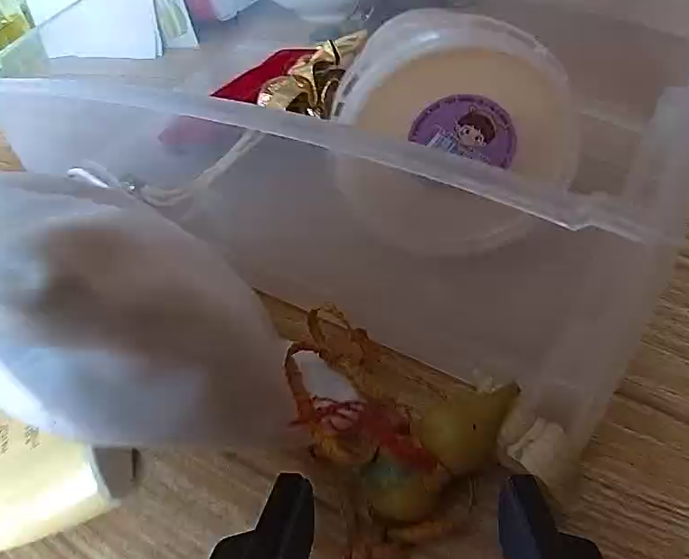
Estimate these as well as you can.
Checking: how far is the beige round jar at [457, 116] from my camera right now?
=> 13.6 centimetres
What depth does the camera see the spot at [289, 46] at?
=> 29.3 centimetres
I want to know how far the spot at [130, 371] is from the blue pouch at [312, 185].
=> I can't answer that: there isn't a blue pouch in the photo.
